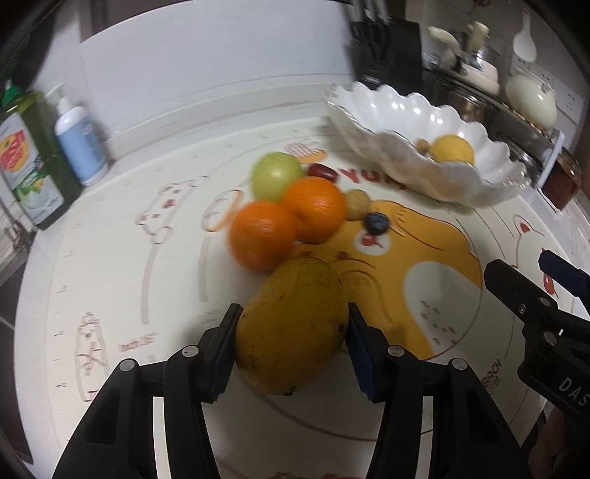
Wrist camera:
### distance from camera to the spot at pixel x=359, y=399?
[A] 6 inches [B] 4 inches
[B] 4 inches

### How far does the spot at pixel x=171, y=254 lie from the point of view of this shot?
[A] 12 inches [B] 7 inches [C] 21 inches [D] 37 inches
[B] 7 inches

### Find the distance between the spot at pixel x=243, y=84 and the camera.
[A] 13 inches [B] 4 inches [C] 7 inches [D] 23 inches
[A] 13 inches

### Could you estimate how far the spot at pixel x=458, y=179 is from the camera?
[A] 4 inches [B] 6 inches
[B] 6 inches

